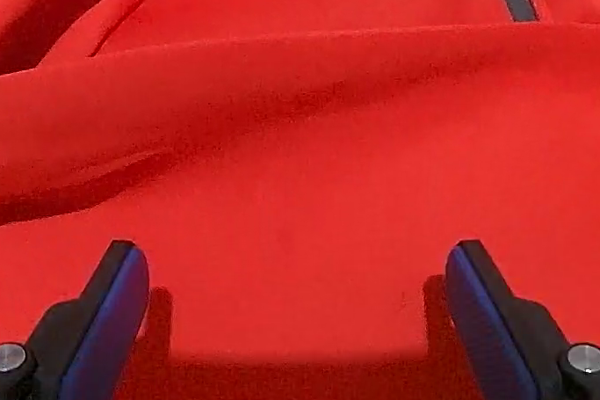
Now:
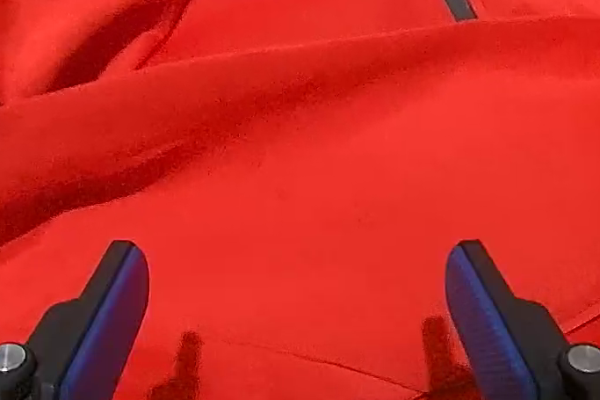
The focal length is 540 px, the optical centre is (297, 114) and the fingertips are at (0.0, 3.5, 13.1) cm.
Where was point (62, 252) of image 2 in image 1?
[5, 271]
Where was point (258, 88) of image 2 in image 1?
[265, 88]
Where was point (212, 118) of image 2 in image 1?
[201, 126]
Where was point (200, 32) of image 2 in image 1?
out of view
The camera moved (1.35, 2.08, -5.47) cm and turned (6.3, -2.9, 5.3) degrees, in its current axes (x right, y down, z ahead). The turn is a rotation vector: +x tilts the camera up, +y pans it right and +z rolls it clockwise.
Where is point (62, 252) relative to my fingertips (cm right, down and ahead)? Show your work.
Same point in image 1: (5, 271)
Lens distortion: too large to triangulate
Estimated depth ≈ 19.3 cm
Right of the camera ≈ -9.2 cm
Down from the camera ≈ 5.4 cm
Offset = (right, down, depth) - fingertips = (-9.2, 5.4, 19.3) - (0.0, 3.5, 13.1) = (-9.2, 1.9, 6.2) cm
Between the fingers? no
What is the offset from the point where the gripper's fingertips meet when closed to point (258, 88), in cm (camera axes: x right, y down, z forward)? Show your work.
Same point in image 1: (265, 88)
Lens distortion: small
Corrected for the turn = (265, 88) rotated by (-6.3, 2.9, -5.3) degrees = (293, 149)
Parallax in y = 149 - 88 = 61 px
Pixels from centre = 149 - 114 = 35 px
Depth = (focal length × move down - pixels from centre × move ahead) / parallax = (540 × 2.08 - 35 × (-5.47)) / 61 = (1123.2 - (-191.45)) / 61 = 1314.65 / 61 = 21.6 cm
Right of the camera = (x - centre x) × depth / focal length = (258 - 297) × 21.6 / 540 = -1.6 cm
Down from the camera = (y - centre y) × depth / focal length = (88 - 114) × 21.6 / 540 = -1.0 cm
Offset = (right, down, depth) - fingertips = (-1.6, -1.0, 21.6) - (0.0, 3.5, 13.1) = (-1.6, -4.5, 8.5) cm
Between the fingers? no
